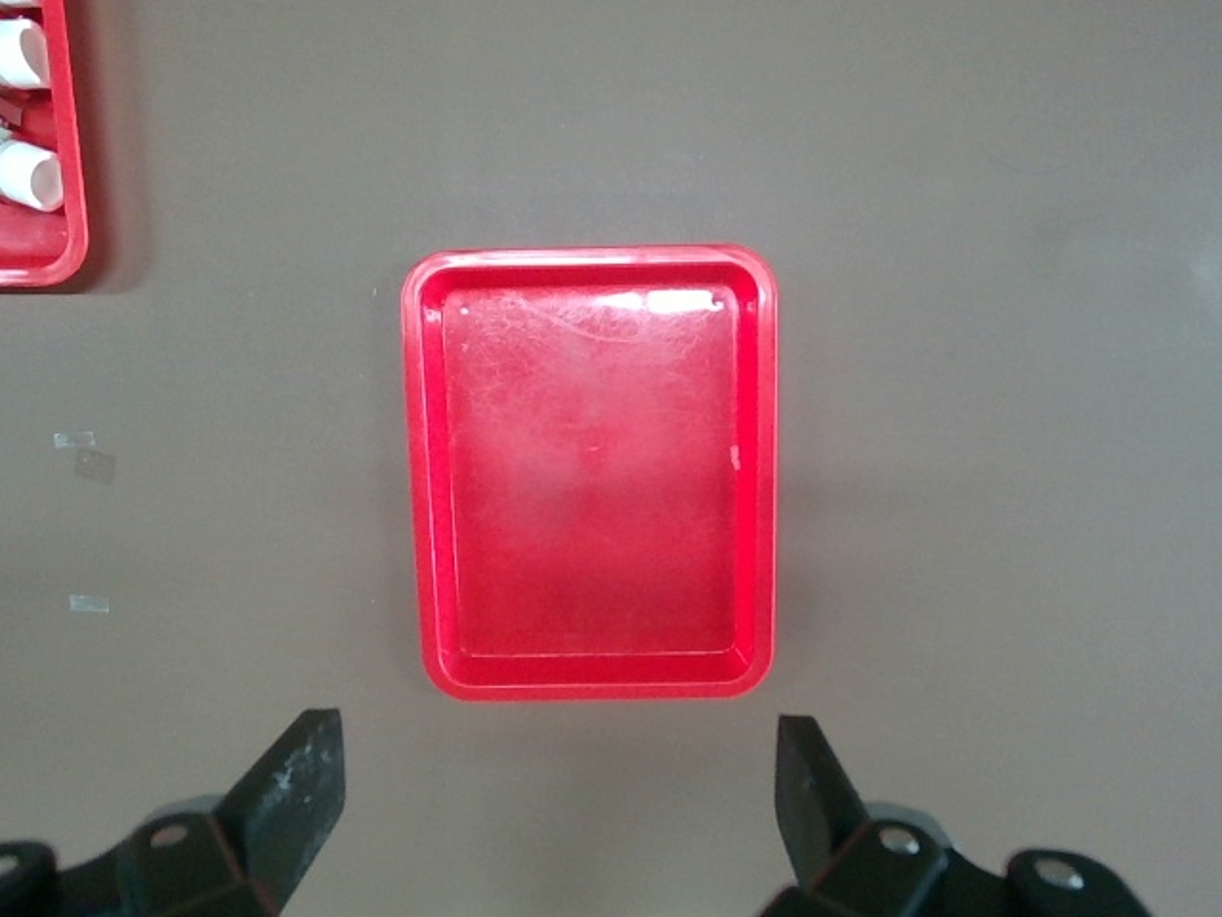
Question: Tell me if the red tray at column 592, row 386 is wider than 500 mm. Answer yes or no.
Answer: no

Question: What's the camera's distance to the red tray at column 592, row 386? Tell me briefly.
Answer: The z-distance from the camera to the red tray at column 592, row 386 is 55.7 cm.

